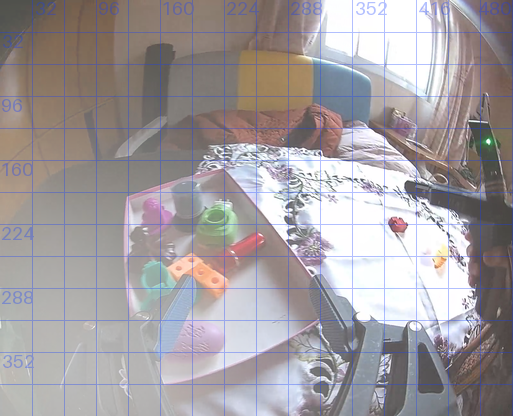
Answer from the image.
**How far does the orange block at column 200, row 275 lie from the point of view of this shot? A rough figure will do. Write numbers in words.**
twenty-one centimetres

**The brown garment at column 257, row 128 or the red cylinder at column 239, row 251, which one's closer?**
the red cylinder

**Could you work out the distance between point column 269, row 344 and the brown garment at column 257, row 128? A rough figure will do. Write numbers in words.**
seventy-six centimetres

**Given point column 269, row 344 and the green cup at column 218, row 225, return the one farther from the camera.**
the green cup at column 218, row 225

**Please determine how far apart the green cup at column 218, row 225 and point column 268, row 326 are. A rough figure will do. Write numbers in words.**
thirteen centimetres

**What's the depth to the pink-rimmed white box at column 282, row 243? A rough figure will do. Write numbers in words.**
twenty-four centimetres

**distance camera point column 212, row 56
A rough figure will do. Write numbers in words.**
seventy-three centimetres

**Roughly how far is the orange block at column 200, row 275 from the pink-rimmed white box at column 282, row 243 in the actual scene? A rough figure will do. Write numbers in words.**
ten centimetres

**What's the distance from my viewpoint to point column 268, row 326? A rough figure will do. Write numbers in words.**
nineteen centimetres

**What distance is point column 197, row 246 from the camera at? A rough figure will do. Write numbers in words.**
twenty-six centimetres

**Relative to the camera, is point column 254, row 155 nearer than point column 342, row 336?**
no

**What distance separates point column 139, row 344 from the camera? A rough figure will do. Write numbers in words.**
five centimetres

